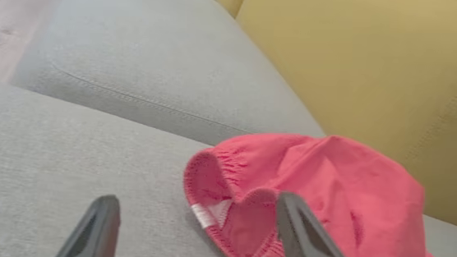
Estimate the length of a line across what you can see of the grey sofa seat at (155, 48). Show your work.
True span ≈ 50.0 cm
Edge pixels: (49, 16), (290, 89)
Span in pixels = √((290 - 49)² + (89 - 16)²) = 252 px
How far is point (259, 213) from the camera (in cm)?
26.6
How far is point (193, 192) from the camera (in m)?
0.299
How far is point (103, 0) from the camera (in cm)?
81.2
